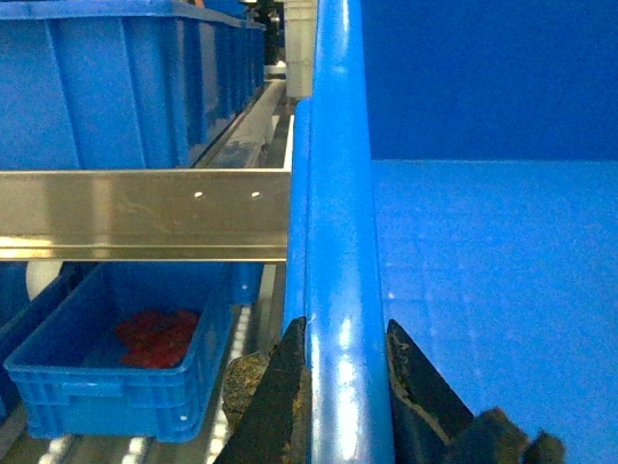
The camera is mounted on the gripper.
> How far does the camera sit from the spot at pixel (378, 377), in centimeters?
Roughly 8.6 cm.
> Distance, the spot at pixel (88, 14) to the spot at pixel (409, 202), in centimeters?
Roughly 31.5 cm.
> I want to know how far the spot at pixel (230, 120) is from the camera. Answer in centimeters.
Roughly 75.3 cm.
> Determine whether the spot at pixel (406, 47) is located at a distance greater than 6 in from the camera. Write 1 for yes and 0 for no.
1
